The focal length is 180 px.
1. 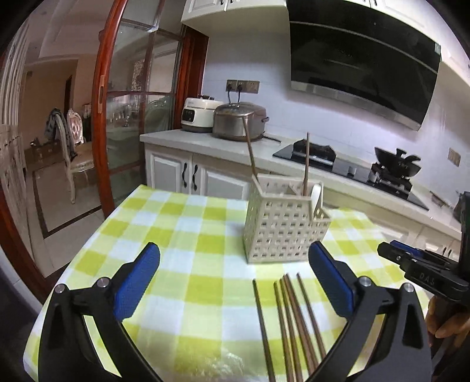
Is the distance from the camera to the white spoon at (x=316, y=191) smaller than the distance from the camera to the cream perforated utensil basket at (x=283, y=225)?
No
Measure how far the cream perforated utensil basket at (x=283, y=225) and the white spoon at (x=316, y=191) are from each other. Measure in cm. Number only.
10.8
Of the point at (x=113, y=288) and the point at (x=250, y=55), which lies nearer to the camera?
point at (x=113, y=288)
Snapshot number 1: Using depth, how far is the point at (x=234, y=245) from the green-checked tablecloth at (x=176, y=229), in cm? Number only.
13.2
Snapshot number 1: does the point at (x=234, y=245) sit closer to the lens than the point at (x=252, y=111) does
Yes
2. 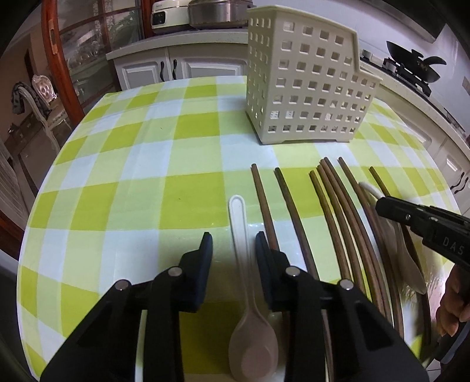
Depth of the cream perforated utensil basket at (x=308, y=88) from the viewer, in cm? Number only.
14.1
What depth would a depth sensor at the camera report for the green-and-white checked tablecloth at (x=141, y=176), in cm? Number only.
16.8
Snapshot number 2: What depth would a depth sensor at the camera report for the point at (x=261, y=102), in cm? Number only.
16.2
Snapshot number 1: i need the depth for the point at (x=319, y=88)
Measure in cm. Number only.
85.3
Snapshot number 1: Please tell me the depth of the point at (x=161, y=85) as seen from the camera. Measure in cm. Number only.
110.4
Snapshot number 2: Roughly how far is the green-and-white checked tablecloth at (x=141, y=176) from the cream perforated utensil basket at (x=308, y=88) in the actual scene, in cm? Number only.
18.7
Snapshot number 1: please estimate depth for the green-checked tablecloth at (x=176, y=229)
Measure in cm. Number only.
38.1
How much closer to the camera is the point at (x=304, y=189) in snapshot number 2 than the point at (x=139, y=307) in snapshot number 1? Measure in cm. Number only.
3.8
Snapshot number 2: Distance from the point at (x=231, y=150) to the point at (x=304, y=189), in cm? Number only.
8.5
